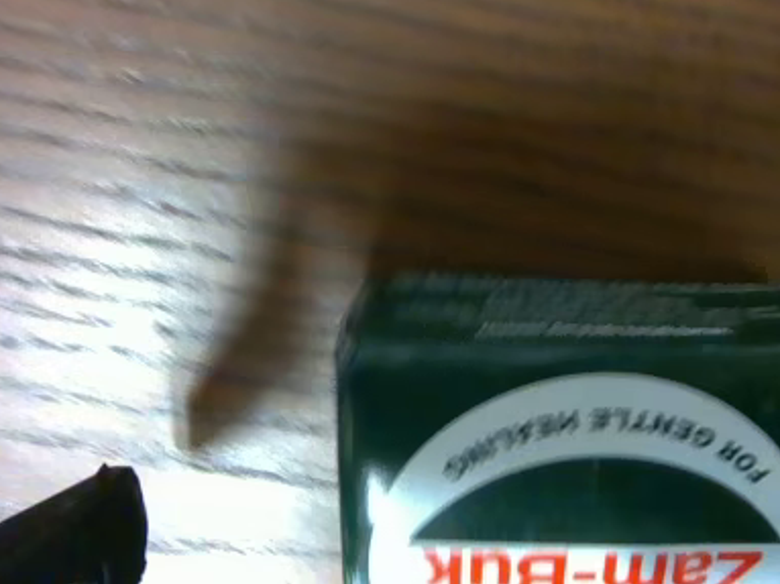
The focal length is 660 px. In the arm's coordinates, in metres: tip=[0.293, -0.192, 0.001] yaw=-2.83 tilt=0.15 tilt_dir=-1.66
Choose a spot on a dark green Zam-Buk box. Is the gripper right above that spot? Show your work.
Dark green Zam-Buk box: pixel (593, 426)
Where the gripper would land: (467, 526)
Offset right in the image ≈ 0.015 m
Offset up in the image ≈ 0.023 m
Image right, in the arm's axes = (cos(yaw), sin(yaw)) = (cos(-2.83), sin(-2.83)) = (-0.952, -0.307)
Image up, in the arm's axes = (-sin(yaw), cos(yaw)) = (0.307, -0.952)
Move = offset right × image right + offset up × image up = 0.015 × (-0.952, -0.307) + 0.023 × (0.307, -0.952) = (-0.007, -0.027) m
New position = tip + move = (0.293, -0.192) + (-0.007, -0.027) = (0.286, -0.219) m
Distance to move = √((-0.007)² + (-0.027)²) = 0.028 m
Lined up (within 0.02 m)? 0.028 ≥ 0.02, so no
